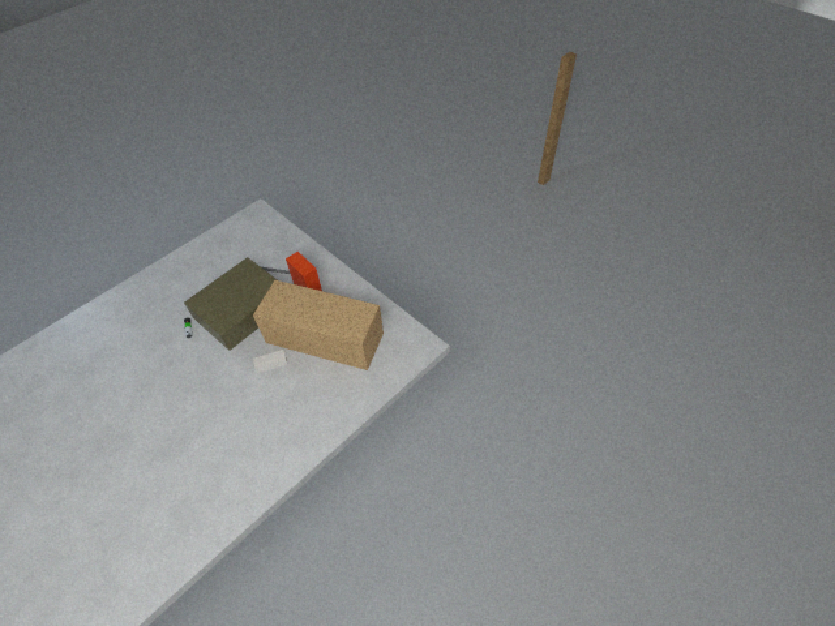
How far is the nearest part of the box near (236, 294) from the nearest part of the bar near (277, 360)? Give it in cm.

6.8

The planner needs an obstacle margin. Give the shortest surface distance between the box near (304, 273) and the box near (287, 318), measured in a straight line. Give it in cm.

3.1

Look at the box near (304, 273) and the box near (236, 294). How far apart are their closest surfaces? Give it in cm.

3.3

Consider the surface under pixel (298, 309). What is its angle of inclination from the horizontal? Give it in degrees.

0

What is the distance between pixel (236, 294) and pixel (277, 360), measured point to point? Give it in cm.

18.7

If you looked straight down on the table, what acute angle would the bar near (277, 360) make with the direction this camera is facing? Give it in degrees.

73

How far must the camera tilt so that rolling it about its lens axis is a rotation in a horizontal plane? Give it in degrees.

37

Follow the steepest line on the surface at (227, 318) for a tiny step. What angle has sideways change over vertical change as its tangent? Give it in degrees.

89

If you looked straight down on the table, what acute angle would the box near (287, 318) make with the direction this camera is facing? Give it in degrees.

70

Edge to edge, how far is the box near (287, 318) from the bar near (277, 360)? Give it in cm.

1.3

